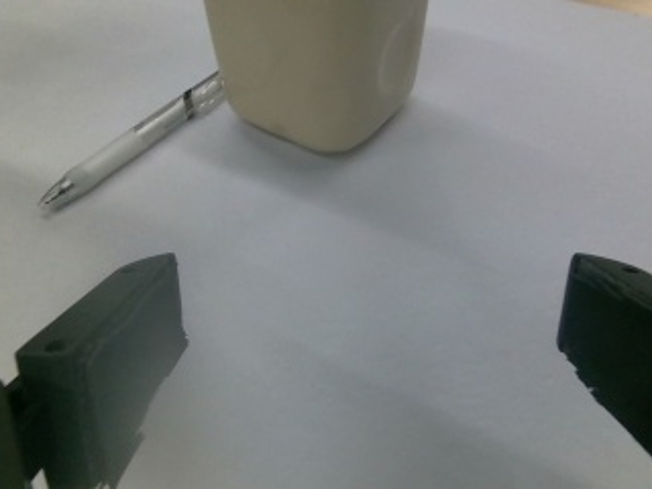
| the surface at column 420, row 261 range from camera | 0.174 meters |
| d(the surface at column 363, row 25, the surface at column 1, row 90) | 0.225 meters |
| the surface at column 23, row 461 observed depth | 0.060 meters |
